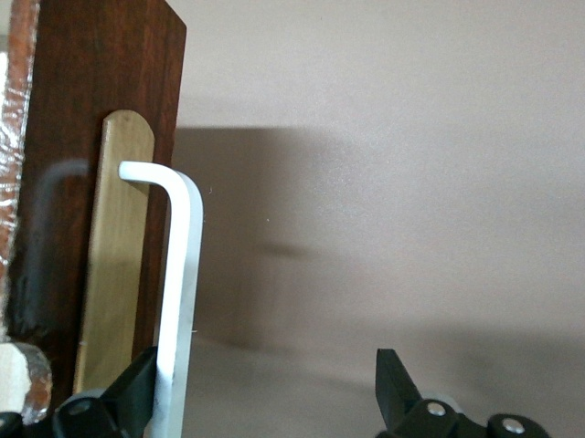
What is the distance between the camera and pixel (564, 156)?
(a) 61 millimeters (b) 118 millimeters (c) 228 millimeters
c
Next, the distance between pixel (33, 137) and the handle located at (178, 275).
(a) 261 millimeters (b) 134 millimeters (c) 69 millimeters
c
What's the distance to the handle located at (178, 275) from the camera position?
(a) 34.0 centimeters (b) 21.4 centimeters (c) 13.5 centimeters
c
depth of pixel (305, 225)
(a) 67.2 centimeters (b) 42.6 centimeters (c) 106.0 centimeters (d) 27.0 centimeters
d
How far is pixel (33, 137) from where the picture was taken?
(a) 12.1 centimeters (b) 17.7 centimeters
a
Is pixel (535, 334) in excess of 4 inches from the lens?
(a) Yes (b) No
a
